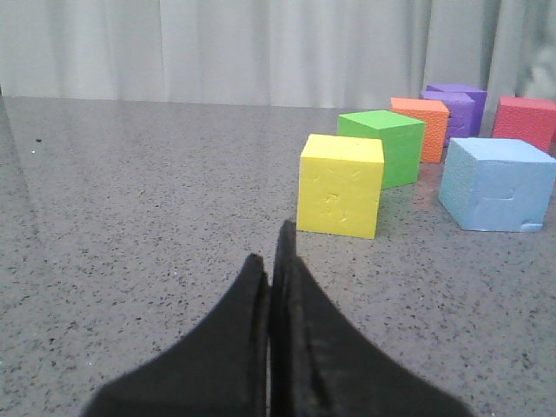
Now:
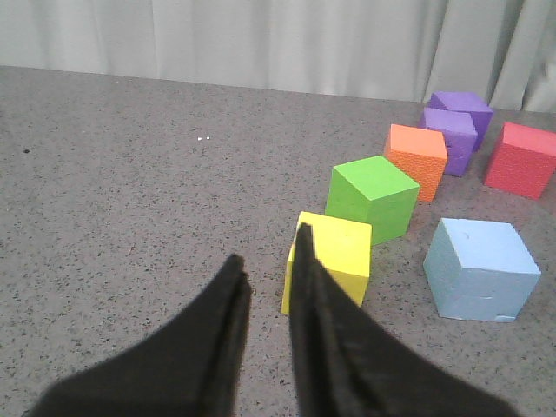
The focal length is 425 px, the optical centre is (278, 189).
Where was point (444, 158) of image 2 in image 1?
[446, 112]
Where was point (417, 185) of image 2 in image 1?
[422, 122]
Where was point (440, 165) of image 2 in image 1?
[442, 119]
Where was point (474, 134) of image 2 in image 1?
[472, 101]
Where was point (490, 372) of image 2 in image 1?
[524, 264]
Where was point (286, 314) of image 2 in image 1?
[302, 230]
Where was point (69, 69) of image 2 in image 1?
[82, 98]
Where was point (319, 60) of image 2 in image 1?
[317, 75]
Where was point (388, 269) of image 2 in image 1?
[403, 202]
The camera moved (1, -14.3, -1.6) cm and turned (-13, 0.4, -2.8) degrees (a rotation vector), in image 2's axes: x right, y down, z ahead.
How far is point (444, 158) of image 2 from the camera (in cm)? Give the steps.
Same point in image 1: (446, 112)
Lens distortion: small
Corrected for the turn = (446, 112) rotated by (13, -0.4, 2.8) degrees = (460, 16)
Parallax in y = 16 - 158 = -142 px
Pixels from centre = 16 - 189 = -173 px
Depth = (focal length × move down - pixels from centre × move ahead) / parallax = (425 × (-14.3) - (-173) × (-1.6)) / (-142) = (-6077.5 - 276.8) / (-142) = -6354.3 / (-142) = 44.7 cm
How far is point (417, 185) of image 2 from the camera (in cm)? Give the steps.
Same point in image 1: (422, 122)
Lens distortion: small
Corrected for the turn = (422, 122) rotated by (13, -0.4, 2.8) degrees = (433, 26)
Parallax in y = 26 - 185 = -159 px
Pixels from centre = 26 - 189 = -163 px
Depth = (focal length × move down - pixels from centre × move ahead) / parallax = (425 × (-14.3) - (-163) × (-1.6)) / (-159) = (-6077.5 - 260.8) / (-159) = -6338.3 / (-159) = 39.9 cm
